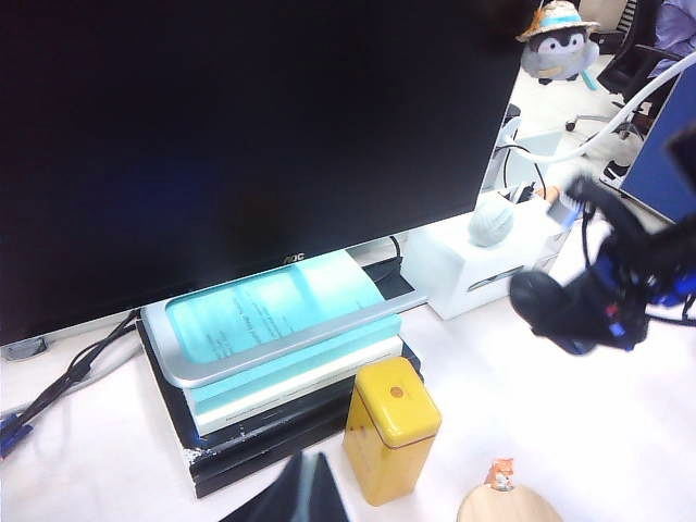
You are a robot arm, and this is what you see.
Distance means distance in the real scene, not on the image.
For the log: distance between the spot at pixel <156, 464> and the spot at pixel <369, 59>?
0.46m.
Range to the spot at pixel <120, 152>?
0.35m.
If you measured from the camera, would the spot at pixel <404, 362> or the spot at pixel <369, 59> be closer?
The spot at pixel <369, 59>.
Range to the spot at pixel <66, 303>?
0.40m.
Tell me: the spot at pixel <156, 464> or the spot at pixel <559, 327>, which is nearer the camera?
The spot at pixel <559, 327>.
